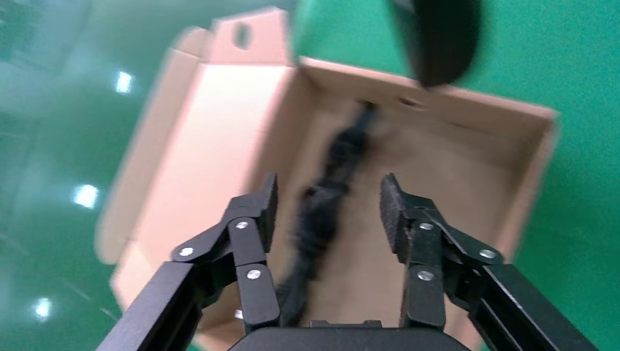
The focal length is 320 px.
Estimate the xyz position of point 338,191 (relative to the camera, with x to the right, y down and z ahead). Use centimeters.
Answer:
(2.3, 1.0, 26.1)

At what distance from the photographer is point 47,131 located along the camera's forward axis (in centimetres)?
44.5

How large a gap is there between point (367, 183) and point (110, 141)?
1.077ft

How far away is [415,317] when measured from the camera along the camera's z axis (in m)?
0.080

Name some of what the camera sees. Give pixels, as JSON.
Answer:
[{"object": "power cord", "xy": [332, 190]}]

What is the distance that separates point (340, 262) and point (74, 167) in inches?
14.78

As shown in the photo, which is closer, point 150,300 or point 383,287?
point 150,300

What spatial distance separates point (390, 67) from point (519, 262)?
0.174m

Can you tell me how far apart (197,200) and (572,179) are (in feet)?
0.901

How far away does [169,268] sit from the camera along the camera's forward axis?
9.7 cm

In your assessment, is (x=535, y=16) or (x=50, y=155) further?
(x=50, y=155)

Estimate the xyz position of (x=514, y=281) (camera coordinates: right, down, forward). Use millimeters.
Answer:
(60, 30, 93)

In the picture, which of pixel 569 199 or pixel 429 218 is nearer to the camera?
pixel 429 218

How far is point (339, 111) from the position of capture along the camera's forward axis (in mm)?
276

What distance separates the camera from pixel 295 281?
0.869 ft

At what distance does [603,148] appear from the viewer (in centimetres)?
20.4

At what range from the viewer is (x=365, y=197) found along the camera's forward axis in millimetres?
258

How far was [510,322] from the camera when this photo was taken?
0.290 feet
